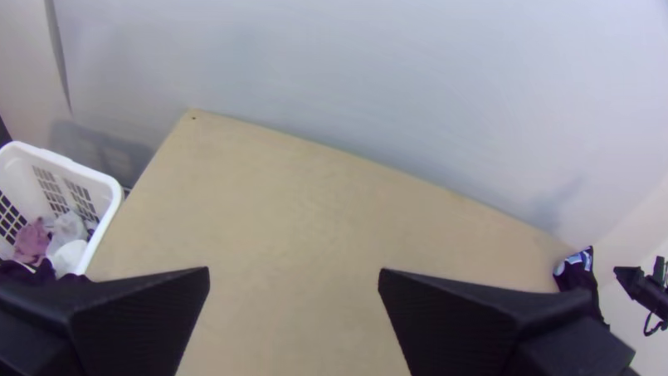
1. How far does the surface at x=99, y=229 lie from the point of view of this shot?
311 mm
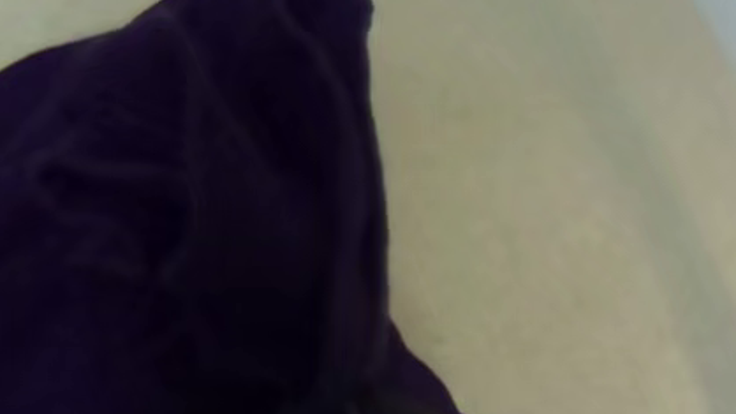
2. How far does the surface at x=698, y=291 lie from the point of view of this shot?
342 mm
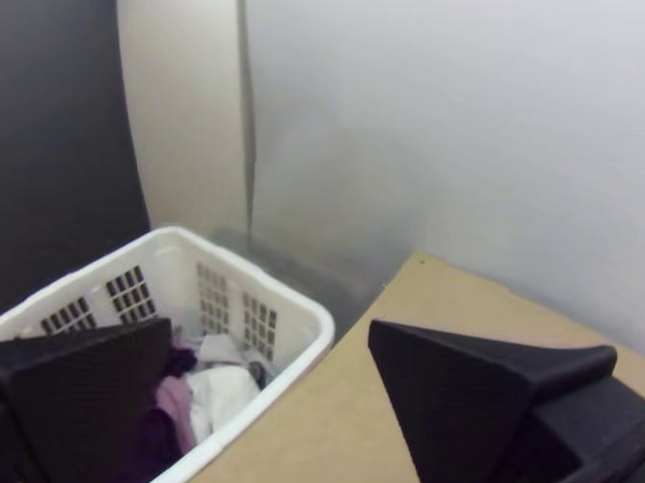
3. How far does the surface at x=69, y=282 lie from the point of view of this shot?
440 mm
